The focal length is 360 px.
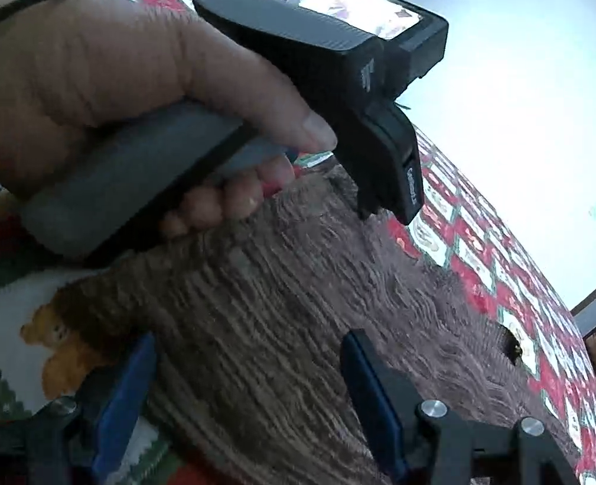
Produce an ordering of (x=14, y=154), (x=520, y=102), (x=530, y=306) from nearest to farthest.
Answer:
1. (x=14, y=154)
2. (x=530, y=306)
3. (x=520, y=102)

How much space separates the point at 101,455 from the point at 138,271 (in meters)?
0.071

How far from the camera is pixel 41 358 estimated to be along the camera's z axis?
3.19 inches

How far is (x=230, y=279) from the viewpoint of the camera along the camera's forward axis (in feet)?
0.469

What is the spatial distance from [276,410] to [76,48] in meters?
0.132

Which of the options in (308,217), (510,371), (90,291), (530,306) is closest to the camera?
(90,291)

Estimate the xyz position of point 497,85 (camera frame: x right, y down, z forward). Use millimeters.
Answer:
(1155, -857, 1682)

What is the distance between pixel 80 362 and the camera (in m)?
0.089

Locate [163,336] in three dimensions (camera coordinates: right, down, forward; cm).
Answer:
(-4.3, 3.1, 10.9)

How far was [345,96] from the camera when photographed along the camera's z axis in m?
0.110

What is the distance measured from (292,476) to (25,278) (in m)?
0.112

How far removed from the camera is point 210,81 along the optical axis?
90mm

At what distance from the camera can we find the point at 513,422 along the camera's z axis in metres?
0.215

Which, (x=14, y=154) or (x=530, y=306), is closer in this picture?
(x=14, y=154)

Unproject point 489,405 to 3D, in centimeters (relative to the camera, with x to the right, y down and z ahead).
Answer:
(13.9, 11.2, 21.2)

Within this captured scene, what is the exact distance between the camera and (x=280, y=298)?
156 mm

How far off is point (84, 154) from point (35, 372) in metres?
0.066

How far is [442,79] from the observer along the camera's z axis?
179.5 centimetres

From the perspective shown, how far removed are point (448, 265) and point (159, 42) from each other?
0.377 meters

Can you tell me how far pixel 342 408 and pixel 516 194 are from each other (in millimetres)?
2150

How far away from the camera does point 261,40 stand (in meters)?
0.106

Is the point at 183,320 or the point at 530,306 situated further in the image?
the point at 530,306

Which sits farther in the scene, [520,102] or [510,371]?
[520,102]
